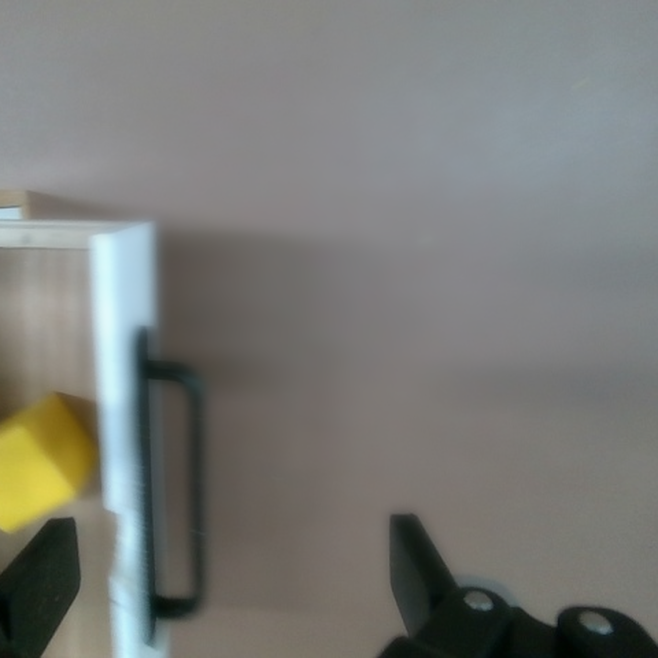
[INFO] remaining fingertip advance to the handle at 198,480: 142 millimetres
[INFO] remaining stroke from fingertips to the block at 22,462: 116 millimetres
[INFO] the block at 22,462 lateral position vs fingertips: 119 millimetres to the left
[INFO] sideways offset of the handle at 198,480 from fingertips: 30 millimetres to the left
